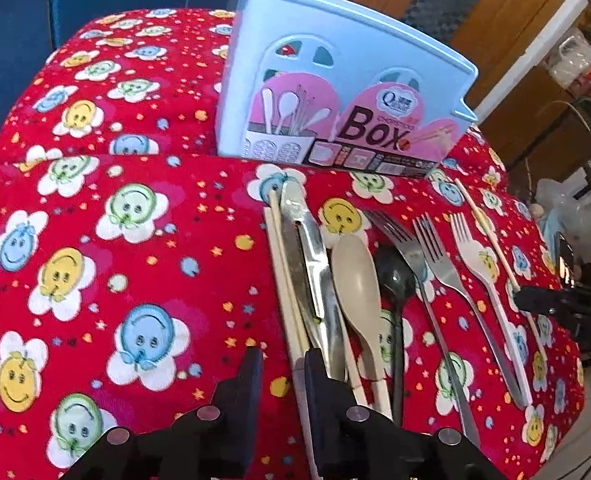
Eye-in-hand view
Ranking the spot at pixel <157, 285> and the spot at pixel <237, 436> by depth, the farther comes out as the spot at pixel <157, 285>.
The distance from the camera to the spot at pixel <116, 234> is 135 mm.
The direct distance between the spot at pixel <157, 285> and the spot at pixel <290, 419> works out to 88 mm.
The spot at pixel <351, 225> and the spot at pixel <158, 288> sit about 115 mm from each other.
The estimated depth of the spot at pixel <413, 417> from the camera is 130 mm.
The depth at the spot at pixel <351, 225> is 180 mm.
